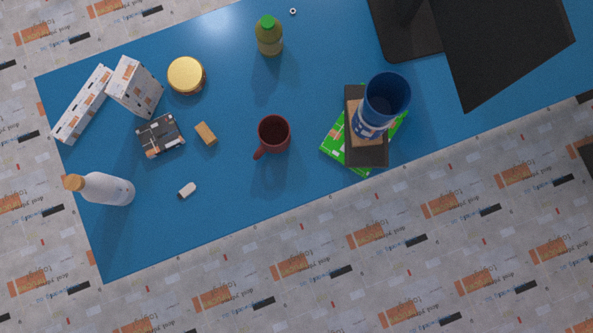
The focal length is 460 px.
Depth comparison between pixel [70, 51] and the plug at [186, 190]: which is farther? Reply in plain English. Between pixel [70, 51] and the plug at [186, 190], the greater distance from the camera belongs to pixel [70, 51].
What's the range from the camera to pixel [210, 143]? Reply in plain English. The depth at pixel [210, 143] is 102 centimeters.
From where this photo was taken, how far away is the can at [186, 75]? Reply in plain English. Measured from the camera, the can at [186, 75] is 103 centimeters away.
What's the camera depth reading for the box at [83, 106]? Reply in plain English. Looking through the camera, the box at [83, 106] is about 101 centimeters away.
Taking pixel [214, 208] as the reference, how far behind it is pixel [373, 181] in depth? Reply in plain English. Compared with pixel [214, 208], pixel [373, 181] is farther from the lens by 74 centimeters.
